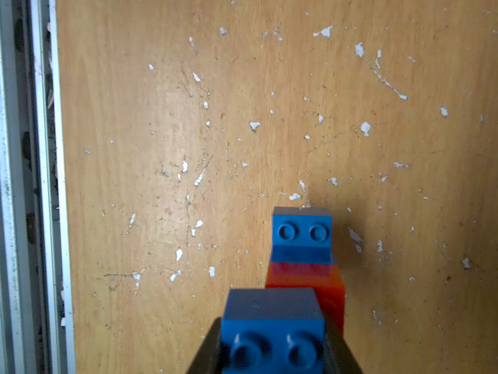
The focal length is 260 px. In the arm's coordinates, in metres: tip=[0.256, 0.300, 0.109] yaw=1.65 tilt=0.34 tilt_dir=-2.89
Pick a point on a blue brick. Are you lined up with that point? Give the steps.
Blue brick: pixel (273, 323)
Spot straight below the gripper: (265, 330)
Offset right in the picture ≈ 0.003 m
Offset up in the picture ≈ 0.015 m
Picture right, in the arm's axes = (cos(yaw), sin(yaw)) = (cos(1.65), sin(1.65)) = (-0.079, 0.997)
Picture up, in the arm's axes = (-sin(yaw), cos(yaw)) = (-0.997, -0.079)
Move = offset right × picture right + offset up × picture up = 0.003 × (-0.079, 0.997) + 0.015 × (-0.997, -0.079) = (-0.015, 0.002) m
Goal = tip + move = (0.256, 0.300) + (-0.015, 0.002) = (0.241, 0.302) m
Length of the move = √((-0.015)² + 0.002²) = 0.015 m
Lined up (within 0.02 m)? 0.015 < 0.02, so yes
